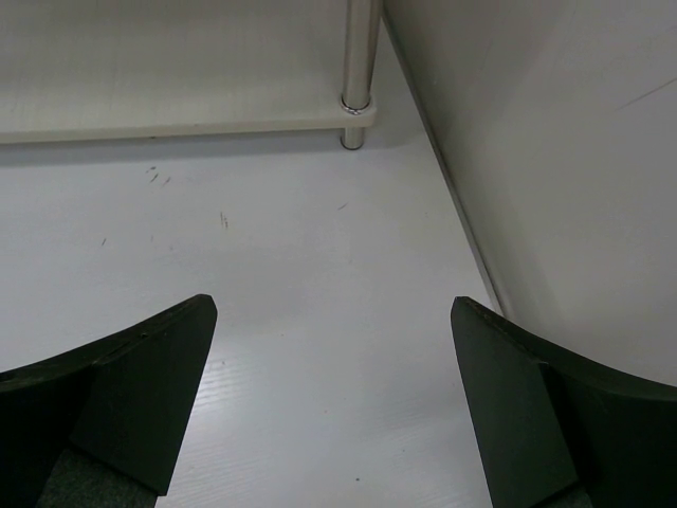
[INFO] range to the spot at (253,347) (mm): 378
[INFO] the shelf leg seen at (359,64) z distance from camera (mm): 323
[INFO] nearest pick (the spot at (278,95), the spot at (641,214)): spot at (641,214)
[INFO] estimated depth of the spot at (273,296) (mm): 393
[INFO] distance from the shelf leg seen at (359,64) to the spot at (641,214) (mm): 224
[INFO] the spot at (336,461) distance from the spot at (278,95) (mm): 329
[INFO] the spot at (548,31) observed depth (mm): 288
